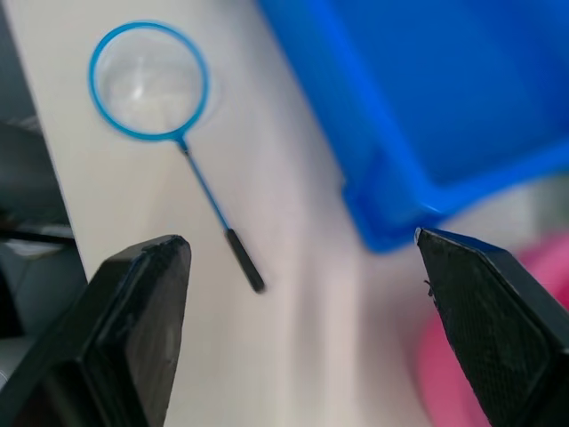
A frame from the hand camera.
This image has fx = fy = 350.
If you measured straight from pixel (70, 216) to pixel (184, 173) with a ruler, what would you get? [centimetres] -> Best guess: 7.8 cm.
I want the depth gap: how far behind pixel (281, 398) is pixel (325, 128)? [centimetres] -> Around 4.6 cm deeper.
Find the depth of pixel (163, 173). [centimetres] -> 23.4 cm.
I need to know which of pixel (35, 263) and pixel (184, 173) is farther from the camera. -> pixel (35, 263)
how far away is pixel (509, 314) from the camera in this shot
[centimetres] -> It's about 6.2 cm away.
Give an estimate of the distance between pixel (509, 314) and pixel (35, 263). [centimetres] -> Estimated: 87.0 cm.
